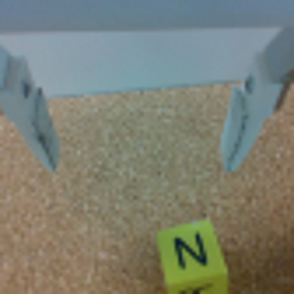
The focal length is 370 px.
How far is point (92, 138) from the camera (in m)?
0.341
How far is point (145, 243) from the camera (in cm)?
25.7
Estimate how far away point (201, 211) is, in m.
0.269
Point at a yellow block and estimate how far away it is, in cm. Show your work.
Location: (190, 260)
Opposite edges: (162, 267), (217, 256)
Size in pixels = √((217 - 162)² + (267 - 256)²) = 56 px
Physical size ≈ 3.1 cm
Depth = focal length · physical size / size in pixels = 370 · 3.1 / 56 = 20.5 cm
